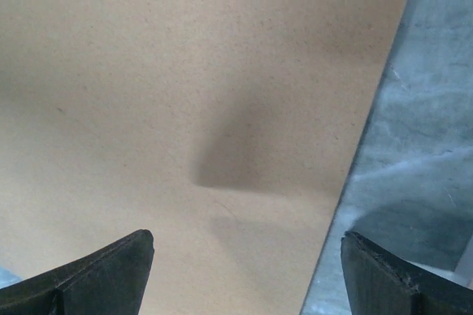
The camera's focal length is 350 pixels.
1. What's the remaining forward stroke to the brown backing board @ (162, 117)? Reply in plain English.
The along-axis distance from the fingertips to the brown backing board @ (162, 117) works out to 49 millimetres.
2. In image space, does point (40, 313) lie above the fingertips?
No.
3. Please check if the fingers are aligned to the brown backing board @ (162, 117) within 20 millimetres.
no
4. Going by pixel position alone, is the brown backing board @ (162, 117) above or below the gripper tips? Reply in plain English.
The brown backing board @ (162, 117) appears above the gripper tips in the photo.
